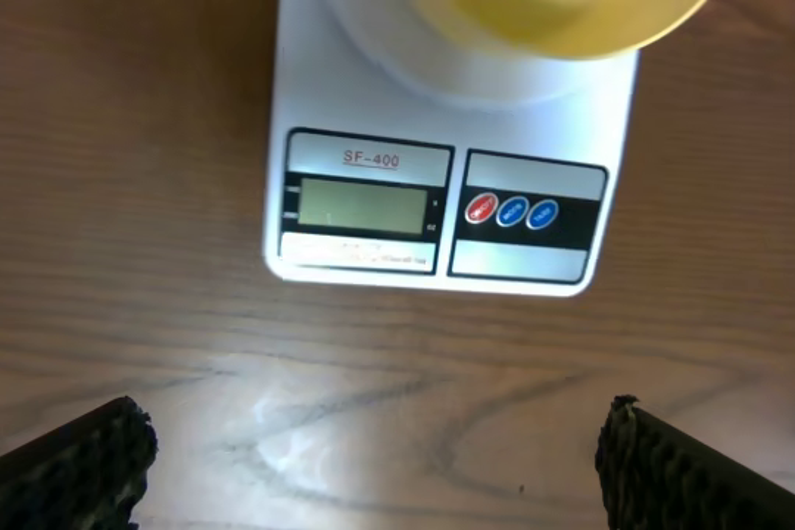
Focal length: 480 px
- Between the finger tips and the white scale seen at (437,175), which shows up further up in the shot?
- the white scale seen at (437,175)
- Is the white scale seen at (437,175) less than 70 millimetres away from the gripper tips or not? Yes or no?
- no
